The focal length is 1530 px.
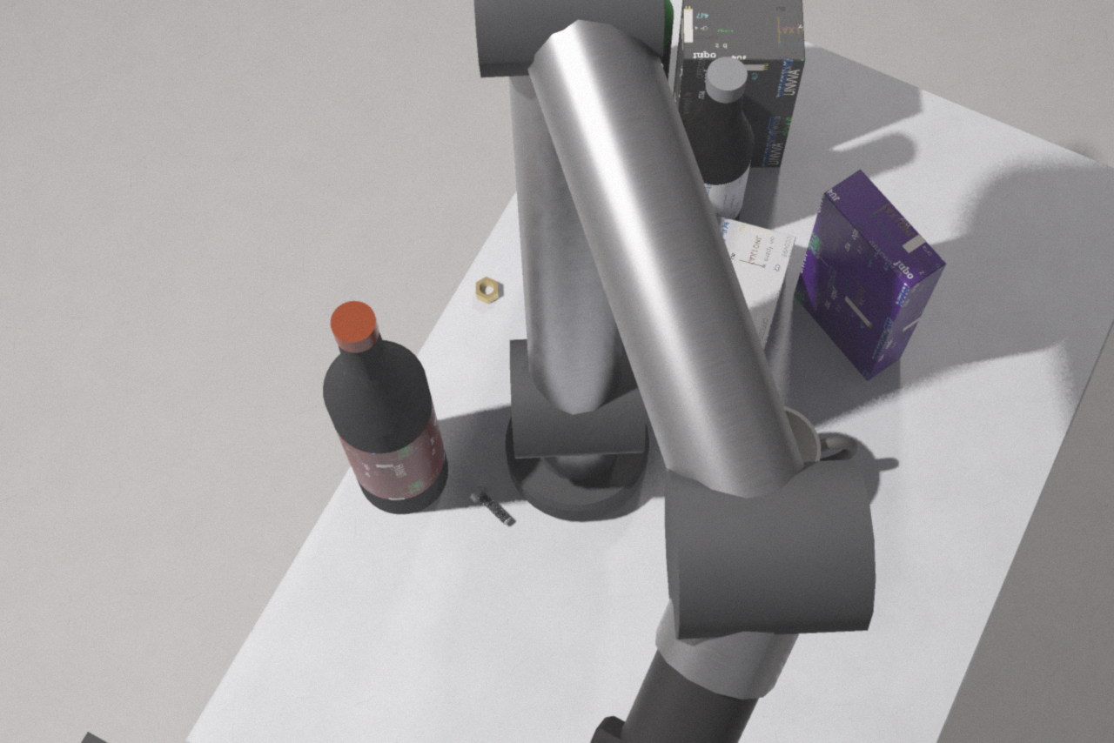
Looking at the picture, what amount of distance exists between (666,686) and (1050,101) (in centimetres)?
181.5

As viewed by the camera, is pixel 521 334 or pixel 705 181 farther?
pixel 521 334

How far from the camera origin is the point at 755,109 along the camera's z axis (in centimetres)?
129.3

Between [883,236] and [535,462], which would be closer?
[883,236]

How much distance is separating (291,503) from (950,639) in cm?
115.0

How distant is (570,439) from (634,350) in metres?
0.339

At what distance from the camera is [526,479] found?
1235mm

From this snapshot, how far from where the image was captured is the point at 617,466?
1.238 m

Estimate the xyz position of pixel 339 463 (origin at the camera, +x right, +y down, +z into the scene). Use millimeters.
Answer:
(-307, 130, 2160)

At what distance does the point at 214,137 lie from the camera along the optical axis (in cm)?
237.0

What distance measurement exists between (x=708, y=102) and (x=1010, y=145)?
0.367m

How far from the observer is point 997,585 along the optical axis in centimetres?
123.1

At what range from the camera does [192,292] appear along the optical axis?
2.267 m

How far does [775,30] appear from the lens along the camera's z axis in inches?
48.68

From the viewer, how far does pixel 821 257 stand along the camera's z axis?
1.237 metres

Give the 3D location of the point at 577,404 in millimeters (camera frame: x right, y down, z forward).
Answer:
(15, 24, 1104)

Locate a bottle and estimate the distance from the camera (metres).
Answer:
[722, 137], 1.199 metres

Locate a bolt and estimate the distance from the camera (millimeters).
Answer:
(489, 504), 1252 millimeters
